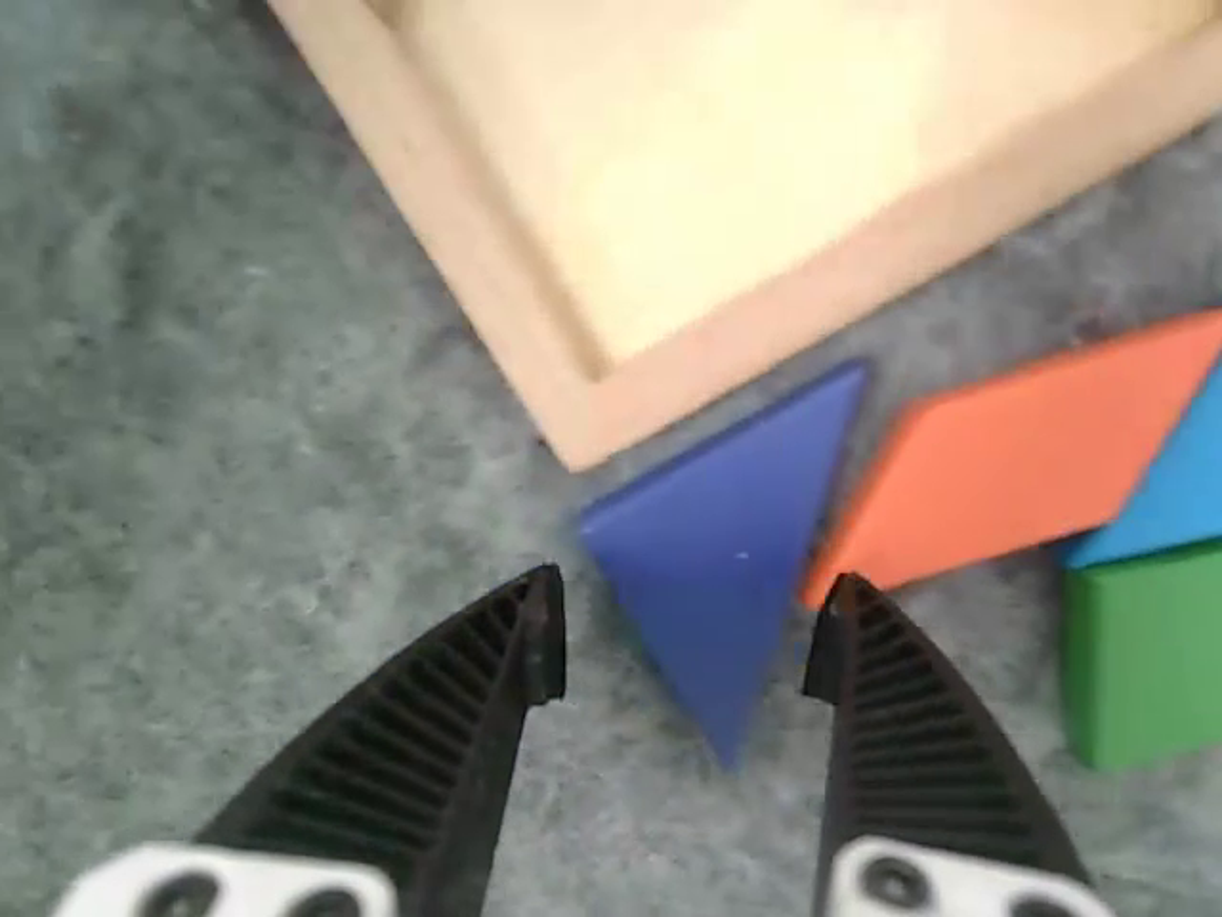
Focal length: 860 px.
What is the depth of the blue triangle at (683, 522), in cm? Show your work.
Physical size ~ 3.2 cm
Opposite edges: (607, 495), (804, 566)
Size in pixels = sqrt((804 - 607)**2 + (566 - 495)**2) = 209 px
Distance = focal length * physical size / size in pixels = 860 * 3.2 / 209 = 13.2 cm
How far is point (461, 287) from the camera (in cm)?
11.5
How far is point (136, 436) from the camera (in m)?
0.126
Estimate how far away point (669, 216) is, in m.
0.121
